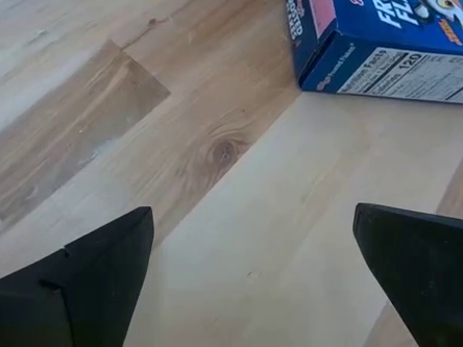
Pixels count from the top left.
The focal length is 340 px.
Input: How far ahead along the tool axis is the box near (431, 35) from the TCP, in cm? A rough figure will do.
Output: 6 cm
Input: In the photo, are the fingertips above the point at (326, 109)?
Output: no
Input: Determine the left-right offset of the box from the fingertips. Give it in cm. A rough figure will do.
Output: 8 cm right
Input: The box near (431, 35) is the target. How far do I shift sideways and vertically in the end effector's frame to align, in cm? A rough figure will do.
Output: 8 cm right, 6 cm up
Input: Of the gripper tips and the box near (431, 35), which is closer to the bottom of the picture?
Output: the gripper tips
